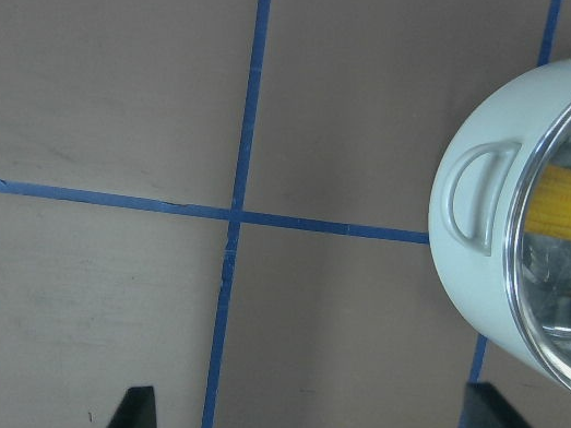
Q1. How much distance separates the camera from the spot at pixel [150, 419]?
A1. 0.139 m

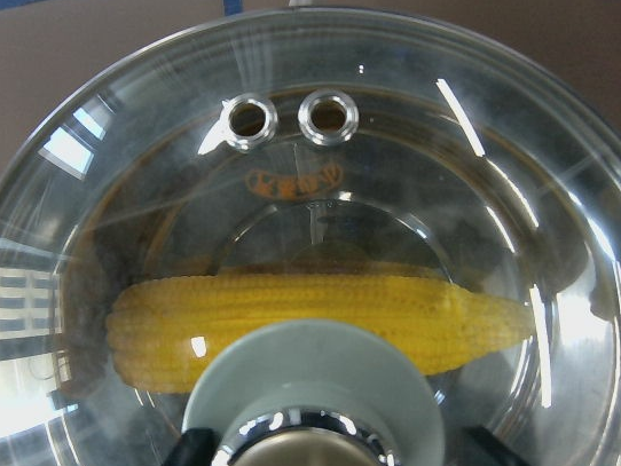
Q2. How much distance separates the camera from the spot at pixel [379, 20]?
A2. 0.167 m

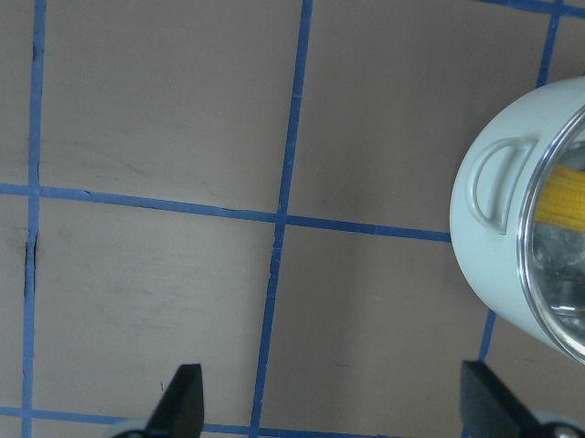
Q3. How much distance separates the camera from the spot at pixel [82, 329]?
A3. 0.431 m

